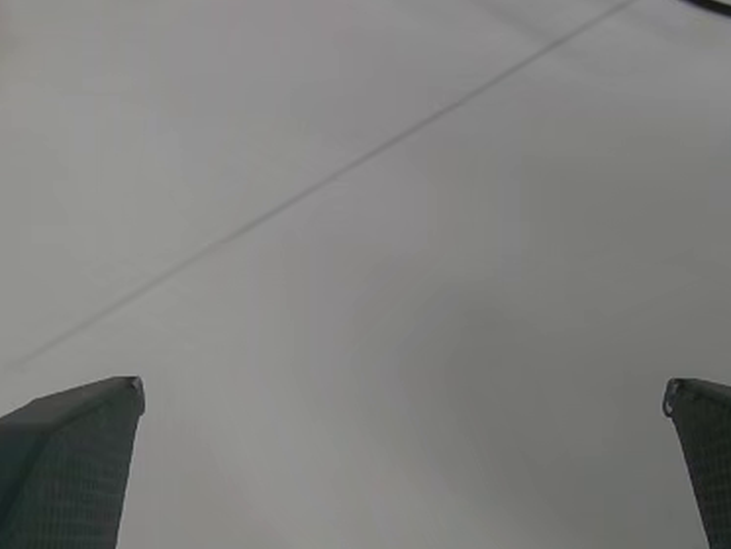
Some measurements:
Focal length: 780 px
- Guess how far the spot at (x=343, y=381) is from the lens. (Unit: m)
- 0.233 m
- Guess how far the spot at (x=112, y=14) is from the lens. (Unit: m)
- 0.377 m
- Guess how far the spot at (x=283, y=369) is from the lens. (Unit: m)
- 0.239 m
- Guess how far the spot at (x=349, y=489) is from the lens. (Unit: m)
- 0.206 m
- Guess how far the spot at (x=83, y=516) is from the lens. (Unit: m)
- 0.076 m
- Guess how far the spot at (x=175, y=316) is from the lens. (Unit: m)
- 0.259 m
